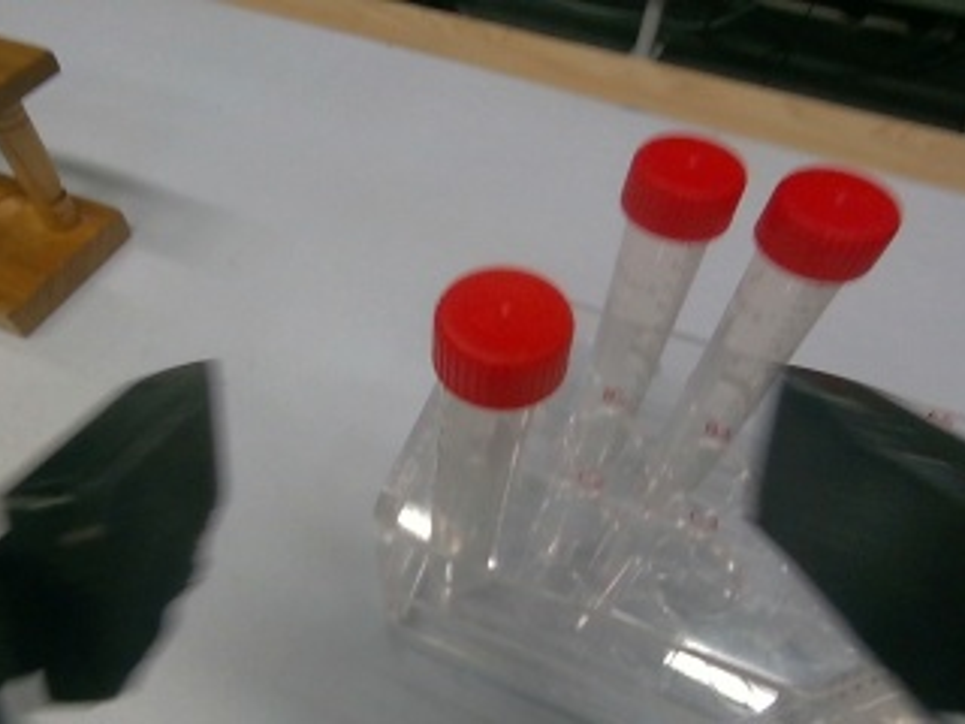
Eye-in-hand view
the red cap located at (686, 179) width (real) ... 19 millimetres
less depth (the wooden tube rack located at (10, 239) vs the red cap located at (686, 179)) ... the red cap
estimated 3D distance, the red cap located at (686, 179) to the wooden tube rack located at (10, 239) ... 269 millimetres
